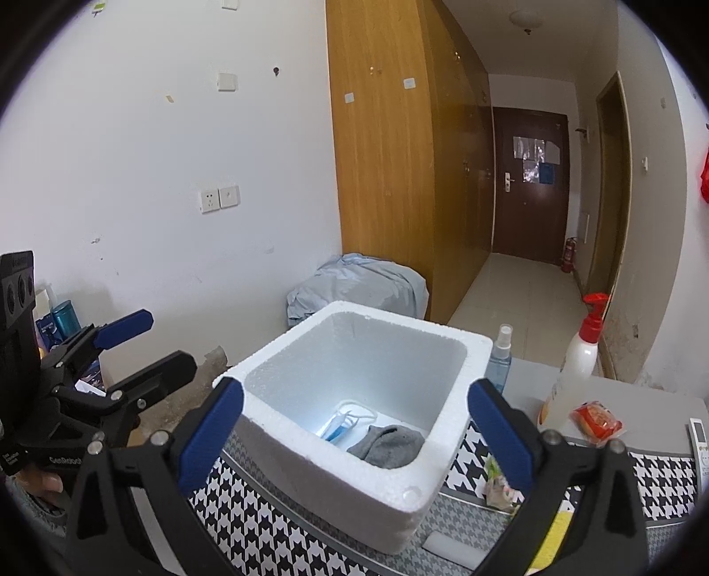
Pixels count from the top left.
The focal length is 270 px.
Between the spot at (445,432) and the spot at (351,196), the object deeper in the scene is the spot at (351,196).
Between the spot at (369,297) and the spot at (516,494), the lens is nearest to the spot at (516,494).
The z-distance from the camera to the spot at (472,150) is 176 cm.
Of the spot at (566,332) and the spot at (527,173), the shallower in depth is the spot at (566,332).
